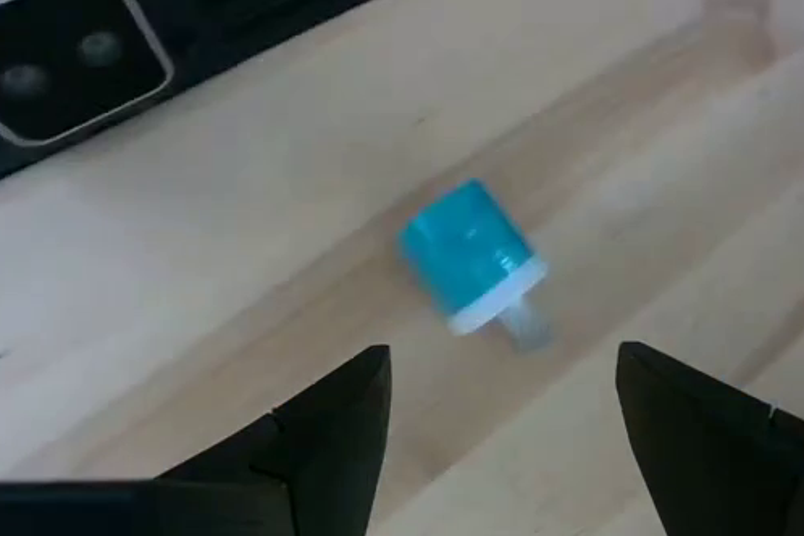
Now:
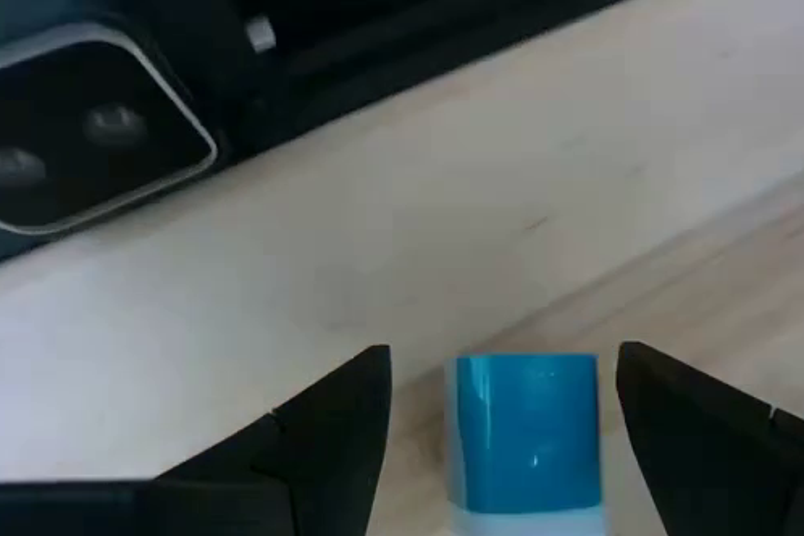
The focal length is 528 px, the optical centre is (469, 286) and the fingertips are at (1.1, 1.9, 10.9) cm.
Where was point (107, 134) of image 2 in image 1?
[95, 57]
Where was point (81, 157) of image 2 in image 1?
[79, 73]
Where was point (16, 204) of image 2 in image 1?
[26, 117]
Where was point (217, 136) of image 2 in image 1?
[169, 64]
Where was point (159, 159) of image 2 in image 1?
[130, 81]
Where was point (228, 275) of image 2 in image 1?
[190, 176]
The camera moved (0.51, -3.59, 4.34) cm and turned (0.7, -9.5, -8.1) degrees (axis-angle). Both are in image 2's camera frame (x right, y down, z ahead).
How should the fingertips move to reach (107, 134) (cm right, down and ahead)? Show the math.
Same point in image 1: (95, 57)
Lens distortion: small
Corrected for the turn = (95, 57) rotated by (-0.7, 9.5, 8.1) degrees = (246, 45)
Parallax in x = 246 - 107 = 139 px
Pixels from centre = 246 - 469 = -223 px
Depth = (focal length · move right - pixels from centre · move ahead) / parallax = (528 · 0.51 - (-223) · 4.34) / 139 = (269.28 - (-967.82)) / 139 = 1237.1 / 139 = 8.9 cm
Right of the camera = (x - centre x) · depth / focal length = (107 - 469) · 8.9 / 528 = -6.1 cm
Down from the camera = (y - centre y) · depth / focal length = (134 - 286) · 8.9 / 528 = -2.6 cm
Offset = (right, down, depth) - fingertips = (-6.1, -2.6, 8.9) - (1.1, 1.9, 10.9) = (-7.2, -4.5, -2.0) cm
Between the fingers? no
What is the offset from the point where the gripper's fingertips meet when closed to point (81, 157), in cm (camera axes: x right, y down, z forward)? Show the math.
Same point in image 1: (79, 73)
Lens distortion: small
Corrected for the turn = (79, 73) rotated by (-0.7, 9.5, 8.1) degrees = (231, 58)
Parallax in x = 231 - 81 = 150 px
Pixels from centre = 231 - 469 = -238 px
Depth = (focal length · move right - pixels from centre · move ahead) / parallax = (528 · 0.51 - (-238) · 4.34) / 150 = (269.28 - (-1032.92)) / 150 = 1302.2 / 150 = 8.7 cm
Right of the camera = (x - centre x) · depth / focal length = (81 - 469) · 8.7 / 528 = -6.4 cm
Down from the camera = (y - centre y) · depth / focal length = (157 - 286) · 8.7 / 528 = -2.1 cm
Offset = (right, down, depth) - fingertips = (-6.4, -2.1, 8.7) - (1.1, 1.9, 10.9) = (-7.5, -4.0, -2.2) cm
Between the fingers? no
